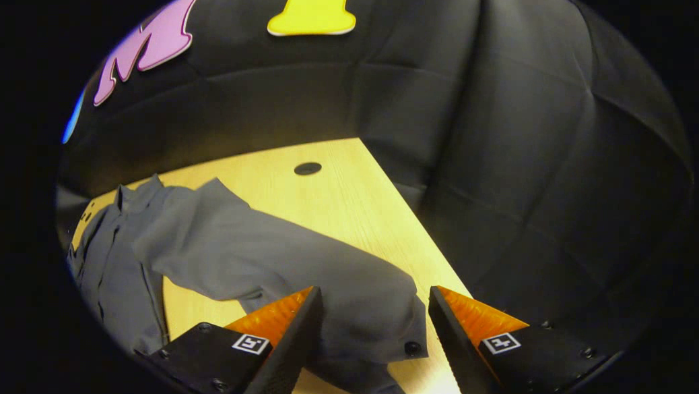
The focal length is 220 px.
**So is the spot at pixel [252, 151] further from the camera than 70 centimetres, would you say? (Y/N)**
N.

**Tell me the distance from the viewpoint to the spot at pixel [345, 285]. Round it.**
18 centimetres.

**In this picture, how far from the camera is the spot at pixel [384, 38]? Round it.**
34 centimetres.

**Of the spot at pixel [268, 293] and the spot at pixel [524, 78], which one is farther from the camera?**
The spot at pixel [524, 78].

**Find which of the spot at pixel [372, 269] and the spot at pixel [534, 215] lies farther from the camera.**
The spot at pixel [534, 215].

